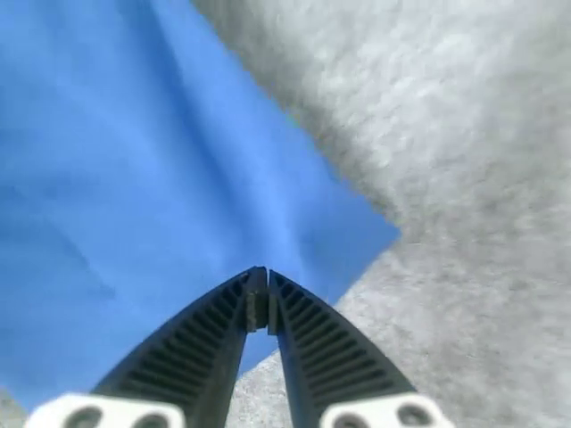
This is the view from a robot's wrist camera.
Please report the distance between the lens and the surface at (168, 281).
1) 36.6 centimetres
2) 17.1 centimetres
2
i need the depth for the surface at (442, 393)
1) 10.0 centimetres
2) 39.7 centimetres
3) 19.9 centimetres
3
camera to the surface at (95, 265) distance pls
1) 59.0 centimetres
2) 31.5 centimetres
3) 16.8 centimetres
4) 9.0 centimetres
3
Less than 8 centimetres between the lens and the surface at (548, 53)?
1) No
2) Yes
1
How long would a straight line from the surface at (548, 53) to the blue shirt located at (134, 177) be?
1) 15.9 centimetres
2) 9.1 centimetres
1
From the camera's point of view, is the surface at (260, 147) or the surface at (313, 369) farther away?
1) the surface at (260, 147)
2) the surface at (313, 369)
1
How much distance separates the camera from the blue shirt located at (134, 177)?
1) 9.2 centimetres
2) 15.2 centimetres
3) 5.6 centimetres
2
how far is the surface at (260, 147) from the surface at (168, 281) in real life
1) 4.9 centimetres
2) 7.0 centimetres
2
